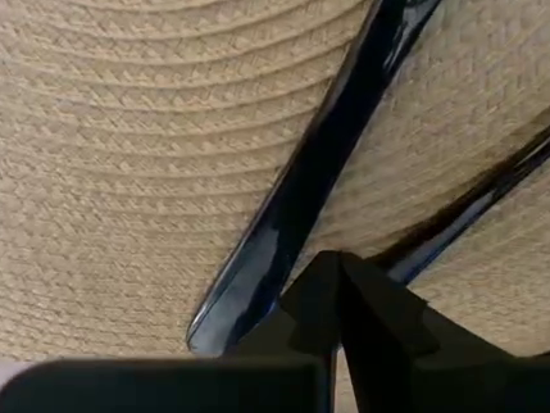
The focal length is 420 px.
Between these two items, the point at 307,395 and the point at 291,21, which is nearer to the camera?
the point at 307,395

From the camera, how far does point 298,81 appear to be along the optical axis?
95 mm

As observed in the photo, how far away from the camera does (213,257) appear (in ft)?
0.386

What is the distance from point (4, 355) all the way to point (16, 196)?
2.56 inches

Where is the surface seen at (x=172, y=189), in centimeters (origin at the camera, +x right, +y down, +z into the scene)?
(-2.7, -0.5, 11.2)

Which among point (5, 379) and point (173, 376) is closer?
point (173, 376)

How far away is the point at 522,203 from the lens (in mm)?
101

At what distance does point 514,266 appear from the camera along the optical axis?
4.32 inches

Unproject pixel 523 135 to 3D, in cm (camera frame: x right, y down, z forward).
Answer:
(5.7, -1.6, 9.3)

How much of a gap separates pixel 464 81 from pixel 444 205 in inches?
1.21

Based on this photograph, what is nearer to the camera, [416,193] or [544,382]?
[544,382]

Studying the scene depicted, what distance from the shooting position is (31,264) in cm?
12.9

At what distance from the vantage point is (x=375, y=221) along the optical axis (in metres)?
0.108

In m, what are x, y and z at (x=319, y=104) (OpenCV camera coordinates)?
(0.010, -0.023, 0.095)

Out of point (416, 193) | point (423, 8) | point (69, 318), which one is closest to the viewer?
point (423, 8)

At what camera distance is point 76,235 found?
12.2cm

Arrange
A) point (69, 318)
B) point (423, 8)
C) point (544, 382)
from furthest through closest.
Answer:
point (69, 318) > point (423, 8) > point (544, 382)

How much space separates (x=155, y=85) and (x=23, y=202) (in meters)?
0.053

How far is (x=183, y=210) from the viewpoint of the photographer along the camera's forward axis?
11.4cm

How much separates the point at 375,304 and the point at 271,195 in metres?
0.041

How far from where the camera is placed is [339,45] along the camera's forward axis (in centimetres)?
8.9

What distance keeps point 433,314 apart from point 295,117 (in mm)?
53

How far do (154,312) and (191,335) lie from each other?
1.3 centimetres
